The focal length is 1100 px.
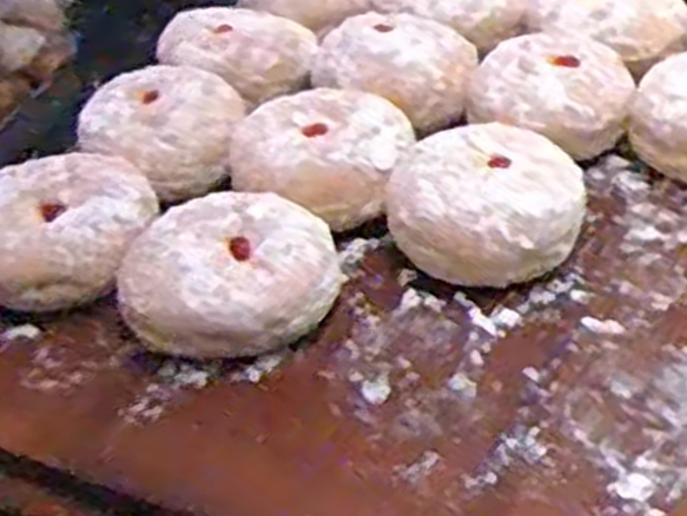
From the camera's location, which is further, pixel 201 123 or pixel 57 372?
pixel 201 123

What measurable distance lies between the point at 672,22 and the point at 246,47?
227mm

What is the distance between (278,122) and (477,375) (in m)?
0.165

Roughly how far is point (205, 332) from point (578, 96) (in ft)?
0.697

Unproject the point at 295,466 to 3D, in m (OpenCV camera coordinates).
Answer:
(-0.018, 0.078, 0.411)

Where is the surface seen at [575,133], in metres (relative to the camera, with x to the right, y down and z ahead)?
(0.109, -0.059, 0.514)

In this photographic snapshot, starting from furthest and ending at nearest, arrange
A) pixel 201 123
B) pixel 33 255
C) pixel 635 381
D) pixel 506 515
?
pixel 201 123
pixel 33 255
pixel 635 381
pixel 506 515

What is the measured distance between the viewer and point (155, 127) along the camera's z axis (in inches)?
20.90

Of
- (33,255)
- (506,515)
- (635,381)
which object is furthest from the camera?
(33,255)

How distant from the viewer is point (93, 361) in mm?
463

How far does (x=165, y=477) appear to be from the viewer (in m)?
0.422

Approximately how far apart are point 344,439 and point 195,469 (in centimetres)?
5.7

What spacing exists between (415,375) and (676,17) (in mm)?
272

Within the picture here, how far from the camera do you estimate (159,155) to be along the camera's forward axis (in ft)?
1.721

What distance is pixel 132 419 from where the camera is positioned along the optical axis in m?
0.439

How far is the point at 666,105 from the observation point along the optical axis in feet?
1.657

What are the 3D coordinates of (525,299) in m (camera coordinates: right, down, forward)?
(0.077, 0.018, 0.465)

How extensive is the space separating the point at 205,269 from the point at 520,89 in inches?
7.11

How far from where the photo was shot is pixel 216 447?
424 millimetres

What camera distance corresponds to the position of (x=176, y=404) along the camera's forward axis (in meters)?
0.442

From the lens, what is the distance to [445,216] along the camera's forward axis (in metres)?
0.461

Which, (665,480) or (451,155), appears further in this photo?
(451,155)

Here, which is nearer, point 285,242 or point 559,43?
point 285,242
